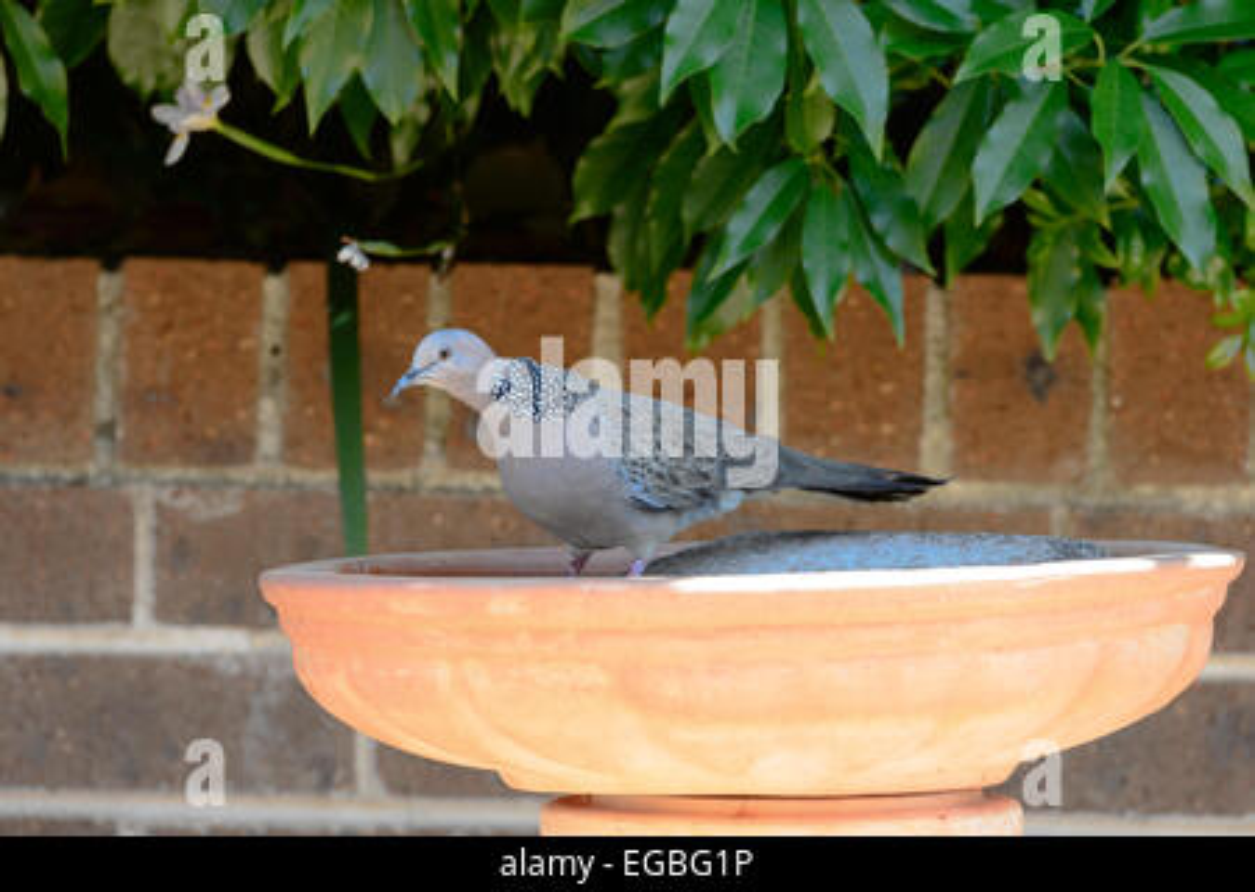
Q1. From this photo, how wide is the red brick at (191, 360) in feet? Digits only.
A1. 0.3

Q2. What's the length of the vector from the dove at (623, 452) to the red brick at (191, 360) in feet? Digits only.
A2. 1.6

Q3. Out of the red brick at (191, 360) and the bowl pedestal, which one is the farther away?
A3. red brick

